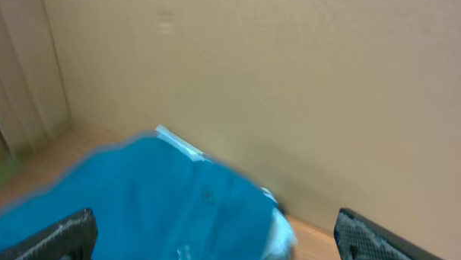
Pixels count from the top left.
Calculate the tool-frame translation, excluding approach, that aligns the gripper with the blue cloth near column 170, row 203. 50 mm left and 114 mm down.
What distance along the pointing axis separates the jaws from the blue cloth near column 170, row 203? About 136 mm.
